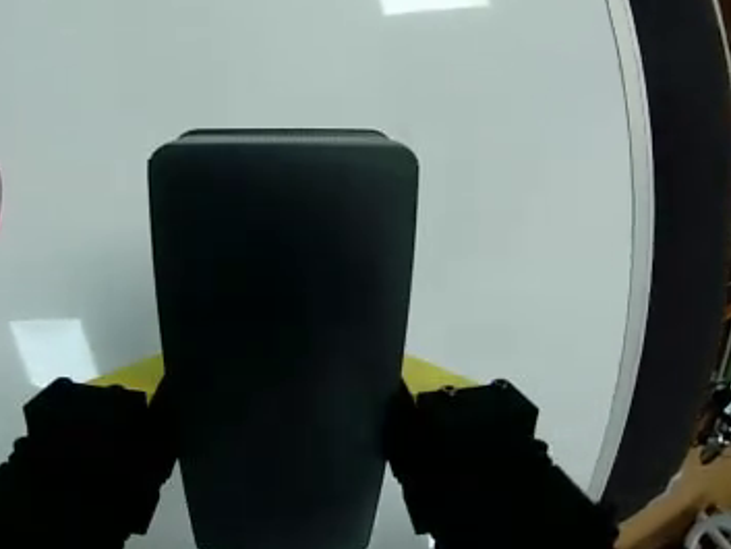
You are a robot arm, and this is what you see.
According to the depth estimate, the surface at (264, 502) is 9.7 centimetres from the camera.
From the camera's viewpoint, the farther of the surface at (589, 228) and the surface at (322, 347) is the surface at (589, 228).
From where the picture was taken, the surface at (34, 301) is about 17.4 centimetres away.
